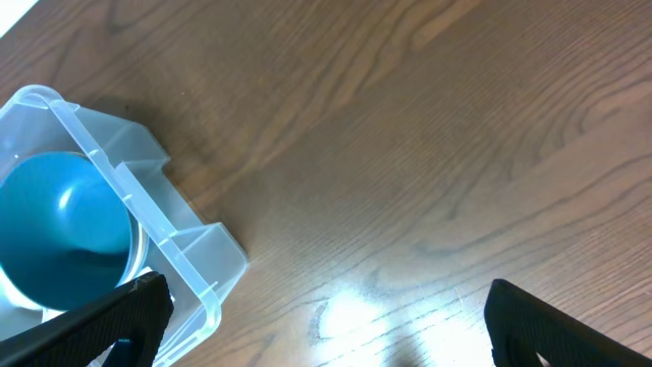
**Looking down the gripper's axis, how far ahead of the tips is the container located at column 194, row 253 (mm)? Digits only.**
180

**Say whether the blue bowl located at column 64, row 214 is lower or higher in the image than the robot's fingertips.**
higher

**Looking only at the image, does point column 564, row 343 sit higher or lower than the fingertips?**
lower

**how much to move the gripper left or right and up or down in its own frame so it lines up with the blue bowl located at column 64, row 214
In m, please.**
0.317 to the left and 0.130 down

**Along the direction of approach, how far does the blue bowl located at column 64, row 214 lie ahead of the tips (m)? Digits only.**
0.272

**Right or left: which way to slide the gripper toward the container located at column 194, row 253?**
left

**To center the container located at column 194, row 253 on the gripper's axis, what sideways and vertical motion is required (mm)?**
122 to the left and 117 down

